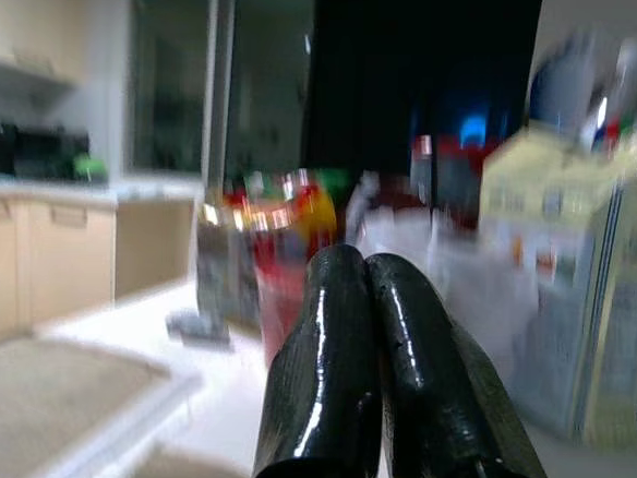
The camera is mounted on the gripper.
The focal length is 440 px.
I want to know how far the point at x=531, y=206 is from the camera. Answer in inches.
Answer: 13.0 inches
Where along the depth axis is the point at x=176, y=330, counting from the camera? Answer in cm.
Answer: 43.3 centimeters
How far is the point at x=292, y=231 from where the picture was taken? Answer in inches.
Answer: 17.4 inches
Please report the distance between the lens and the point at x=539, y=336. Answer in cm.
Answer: 30.9 centimeters
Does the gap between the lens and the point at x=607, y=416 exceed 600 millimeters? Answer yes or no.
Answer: no
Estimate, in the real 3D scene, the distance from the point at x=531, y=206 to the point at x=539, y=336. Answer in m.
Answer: 0.098 meters
